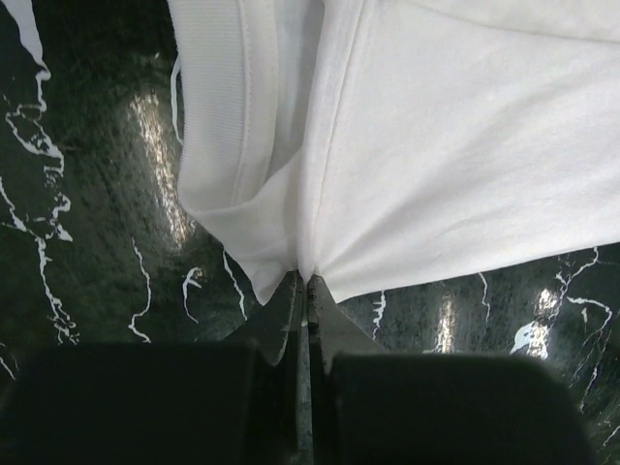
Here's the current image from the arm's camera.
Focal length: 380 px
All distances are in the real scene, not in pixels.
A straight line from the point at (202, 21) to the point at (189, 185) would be 5.1 cm long.
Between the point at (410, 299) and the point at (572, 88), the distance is 10.4 cm.
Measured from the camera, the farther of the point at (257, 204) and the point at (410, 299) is the point at (410, 299).
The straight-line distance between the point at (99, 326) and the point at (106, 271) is 2.8 cm.
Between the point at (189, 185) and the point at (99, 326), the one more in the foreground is the point at (189, 185).
